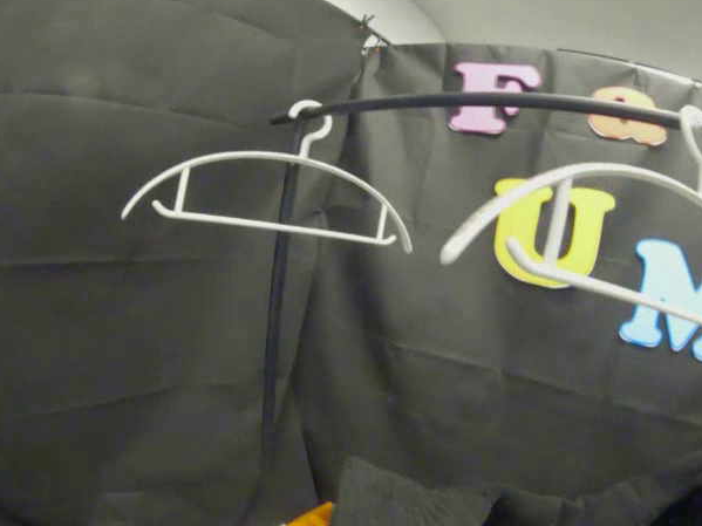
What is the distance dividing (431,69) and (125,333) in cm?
138.3

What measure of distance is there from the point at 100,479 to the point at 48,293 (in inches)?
23.04

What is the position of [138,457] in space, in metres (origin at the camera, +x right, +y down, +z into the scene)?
(-0.578, 0.567, 0.754)

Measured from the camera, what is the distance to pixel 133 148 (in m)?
0.701

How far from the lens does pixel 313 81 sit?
113.3cm

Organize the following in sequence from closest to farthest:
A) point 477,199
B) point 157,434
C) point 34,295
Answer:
point 34,295, point 157,434, point 477,199

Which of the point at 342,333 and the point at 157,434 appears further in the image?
the point at 342,333

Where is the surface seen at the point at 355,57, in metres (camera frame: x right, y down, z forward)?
(0.019, -0.940, 1.289)

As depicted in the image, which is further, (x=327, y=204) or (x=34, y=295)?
(x=327, y=204)

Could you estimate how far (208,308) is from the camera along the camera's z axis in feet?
2.980

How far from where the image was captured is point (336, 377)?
1138mm

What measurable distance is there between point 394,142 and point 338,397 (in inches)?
38.60

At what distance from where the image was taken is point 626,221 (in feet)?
2.611

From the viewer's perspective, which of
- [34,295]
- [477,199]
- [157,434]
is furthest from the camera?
[477,199]

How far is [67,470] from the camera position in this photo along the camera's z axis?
0.597 meters

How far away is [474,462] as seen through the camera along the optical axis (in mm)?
874

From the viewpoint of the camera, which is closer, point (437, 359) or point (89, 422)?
point (89, 422)

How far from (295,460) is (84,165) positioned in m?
1.236

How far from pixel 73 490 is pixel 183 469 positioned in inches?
14.06

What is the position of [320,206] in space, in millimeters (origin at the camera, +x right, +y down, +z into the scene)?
(-97, -208, 1192)

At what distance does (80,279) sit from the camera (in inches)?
25.37

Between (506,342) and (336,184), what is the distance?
2.527 ft

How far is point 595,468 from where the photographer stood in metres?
0.682
